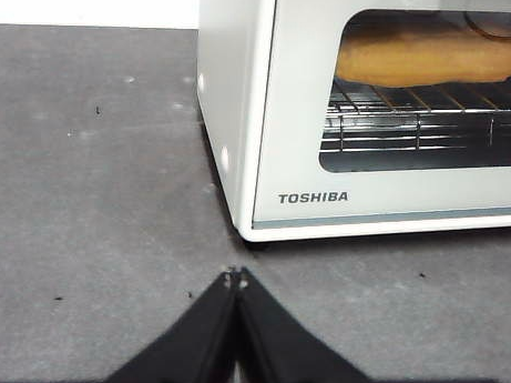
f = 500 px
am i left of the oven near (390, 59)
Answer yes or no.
Yes.

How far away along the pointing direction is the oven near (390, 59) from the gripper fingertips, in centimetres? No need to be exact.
Approx. 15 centimetres.

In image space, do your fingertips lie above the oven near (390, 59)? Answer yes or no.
No.

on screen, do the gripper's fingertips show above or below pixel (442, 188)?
Below.

